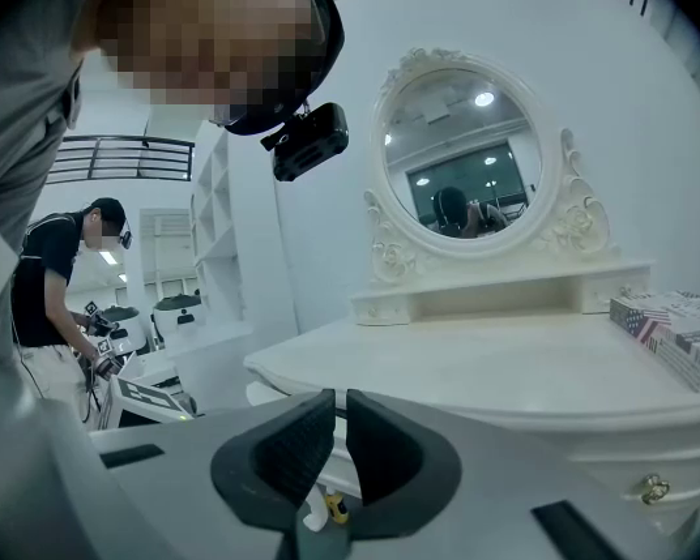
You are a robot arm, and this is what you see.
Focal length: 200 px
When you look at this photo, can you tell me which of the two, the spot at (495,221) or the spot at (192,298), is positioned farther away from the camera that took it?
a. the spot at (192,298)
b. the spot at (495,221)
a
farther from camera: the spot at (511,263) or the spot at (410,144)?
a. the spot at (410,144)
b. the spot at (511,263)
a
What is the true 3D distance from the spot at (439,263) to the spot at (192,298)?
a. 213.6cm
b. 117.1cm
a
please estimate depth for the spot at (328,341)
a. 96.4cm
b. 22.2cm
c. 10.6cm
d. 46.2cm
d
